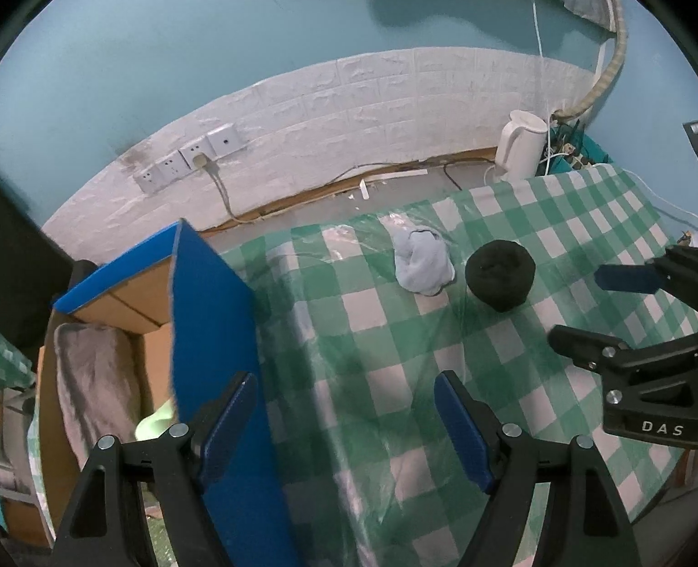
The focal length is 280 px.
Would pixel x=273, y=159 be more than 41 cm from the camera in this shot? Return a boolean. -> true
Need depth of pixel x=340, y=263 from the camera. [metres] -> roughly 0.249 m
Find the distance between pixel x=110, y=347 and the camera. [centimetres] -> roughly 20.8 cm
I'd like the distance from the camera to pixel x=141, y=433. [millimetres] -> roughly 176 mm
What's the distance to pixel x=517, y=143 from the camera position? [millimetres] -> roughly 597 mm
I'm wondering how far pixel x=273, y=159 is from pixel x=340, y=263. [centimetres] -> roughly 58.8 cm
